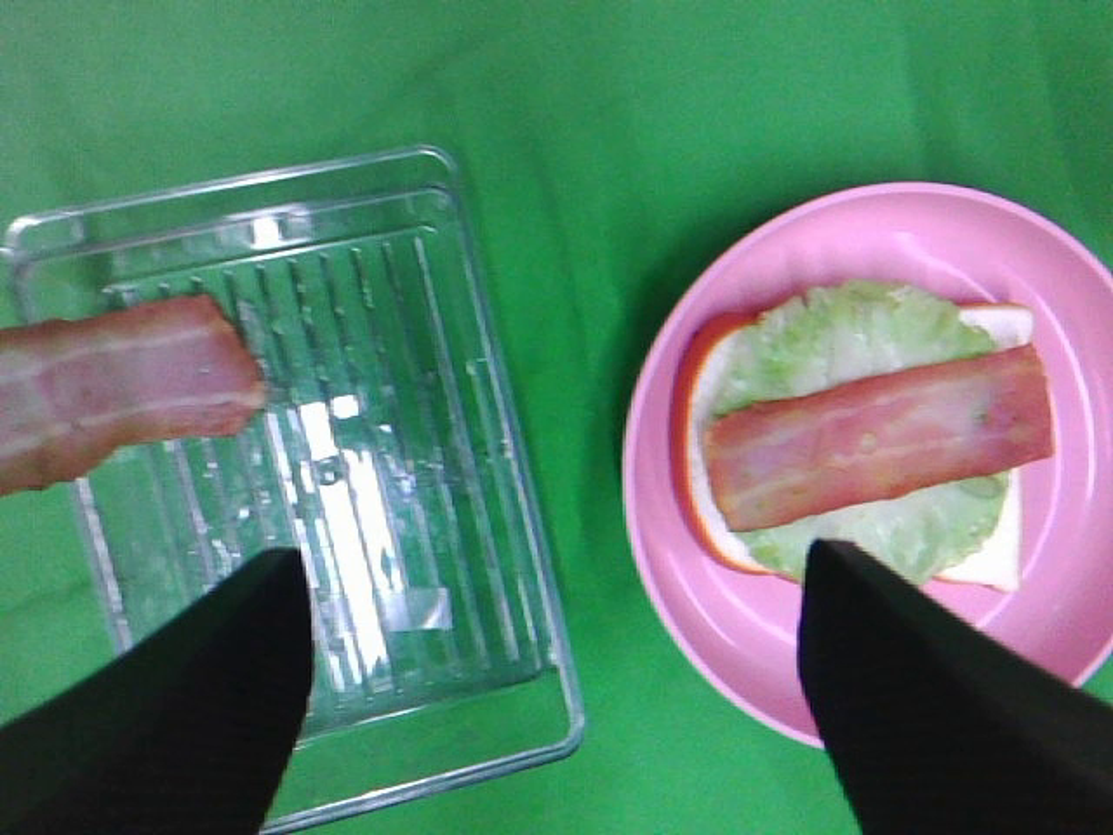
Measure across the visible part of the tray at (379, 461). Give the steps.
Actual size ≈ 15.5 cm
Edges: (86, 541), (519, 439)
Apparent size = √((519 − 86)² + (541 − 439)²) = 445 px
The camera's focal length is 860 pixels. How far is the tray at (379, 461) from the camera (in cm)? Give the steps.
Distance from the camera = focal length × actual size / apparent size = 860 × 15.5 / 445 = 30.0 cm
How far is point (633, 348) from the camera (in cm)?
32.2
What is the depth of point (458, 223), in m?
0.311
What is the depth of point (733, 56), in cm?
32.1
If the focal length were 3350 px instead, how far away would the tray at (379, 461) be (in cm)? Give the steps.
Distance from the camera = focal length × actual size / apparent size = 3350 × 15.5 / 445 = 116.7 cm
